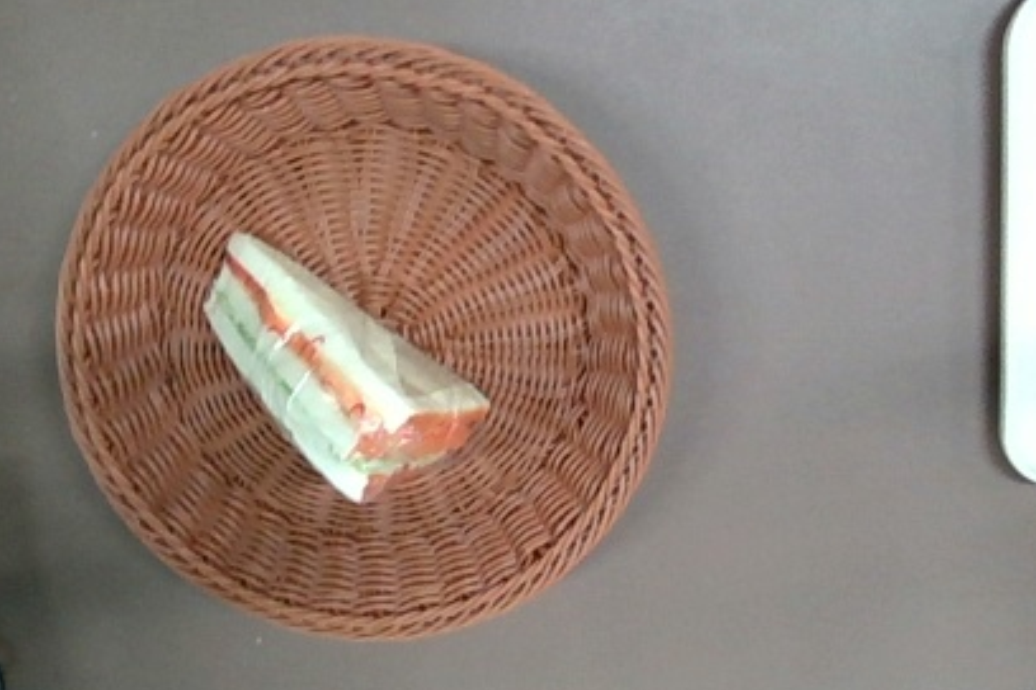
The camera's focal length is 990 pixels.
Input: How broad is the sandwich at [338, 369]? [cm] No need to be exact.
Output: 7 cm.
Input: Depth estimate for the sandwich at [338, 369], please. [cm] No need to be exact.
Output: 44 cm.
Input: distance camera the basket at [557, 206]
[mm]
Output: 482 mm.
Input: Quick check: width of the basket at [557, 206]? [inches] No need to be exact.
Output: 12 in.
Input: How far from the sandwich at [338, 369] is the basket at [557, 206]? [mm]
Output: 134 mm.
